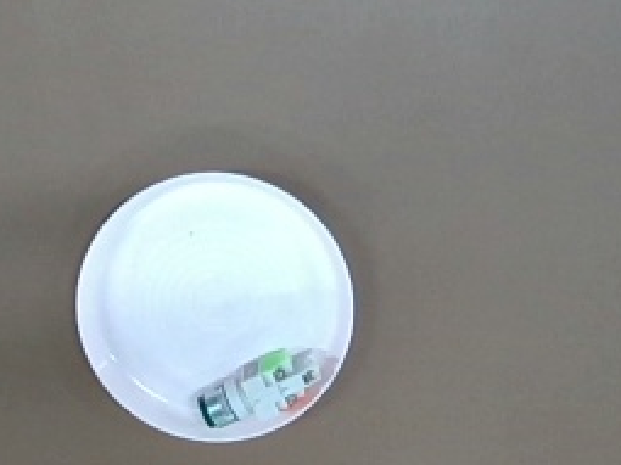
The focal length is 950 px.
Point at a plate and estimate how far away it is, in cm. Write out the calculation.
Pixel: (213, 276)
Endpoints: (76, 307), (354, 307)
Apparent size = 354 - 76 = 278 px
True size: about 18.5 cm
Distance from the camera = focal length * true size / apparent size = 950 * 18.5 / 278 = 63.2 cm
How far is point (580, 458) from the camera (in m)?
0.65
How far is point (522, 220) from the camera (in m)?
0.62
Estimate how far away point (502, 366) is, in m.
0.64
